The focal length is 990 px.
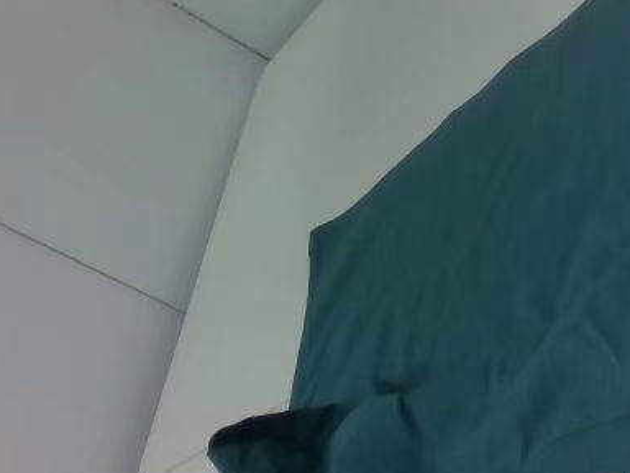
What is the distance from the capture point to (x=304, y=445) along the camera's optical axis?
1.961 ft

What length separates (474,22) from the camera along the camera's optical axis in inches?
29.78

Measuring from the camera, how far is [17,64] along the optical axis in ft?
3.507

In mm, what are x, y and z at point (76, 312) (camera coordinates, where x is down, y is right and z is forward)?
(80, -250, 1033)

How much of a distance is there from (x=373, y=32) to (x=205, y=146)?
0.996 feet

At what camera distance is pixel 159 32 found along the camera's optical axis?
3.821 ft

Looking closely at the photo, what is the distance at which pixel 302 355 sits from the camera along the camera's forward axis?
29.02 inches

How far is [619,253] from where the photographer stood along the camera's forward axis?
473 mm

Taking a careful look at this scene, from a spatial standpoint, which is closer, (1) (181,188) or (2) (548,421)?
(2) (548,421)

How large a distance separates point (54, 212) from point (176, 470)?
1.095 ft

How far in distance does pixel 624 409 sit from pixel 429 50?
1.488 ft

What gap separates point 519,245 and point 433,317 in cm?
7.5

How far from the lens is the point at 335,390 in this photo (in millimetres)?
668

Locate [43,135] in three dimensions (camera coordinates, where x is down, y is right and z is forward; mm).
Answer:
(-110, -296, 1070)

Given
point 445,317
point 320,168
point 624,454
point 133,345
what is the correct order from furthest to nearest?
point 133,345 → point 320,168 → point 445,317 → point 624,454

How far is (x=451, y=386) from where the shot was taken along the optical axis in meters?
0.547

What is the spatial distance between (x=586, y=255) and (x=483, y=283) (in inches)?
3.29

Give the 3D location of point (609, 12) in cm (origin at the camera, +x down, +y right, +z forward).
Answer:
(-13.1, 17.1, 58.7)

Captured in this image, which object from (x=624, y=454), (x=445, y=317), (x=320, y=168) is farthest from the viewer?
(x=320, y=168)

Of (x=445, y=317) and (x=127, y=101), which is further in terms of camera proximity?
(x=127, y=101)

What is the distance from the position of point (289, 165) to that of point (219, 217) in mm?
169

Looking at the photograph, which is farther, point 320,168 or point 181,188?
point 181,188

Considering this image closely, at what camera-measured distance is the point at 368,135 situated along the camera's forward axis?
84.1 cm
